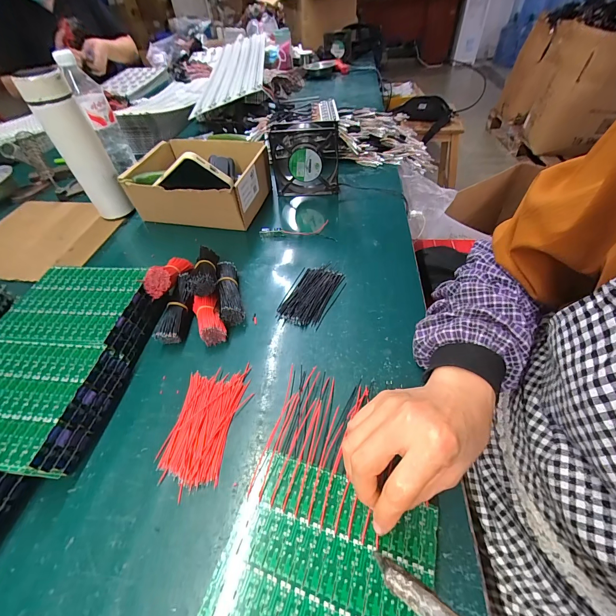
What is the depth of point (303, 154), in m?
0.561
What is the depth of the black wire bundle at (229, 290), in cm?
42.9
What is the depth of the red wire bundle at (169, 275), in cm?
43.3
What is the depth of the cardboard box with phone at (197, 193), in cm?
56.1
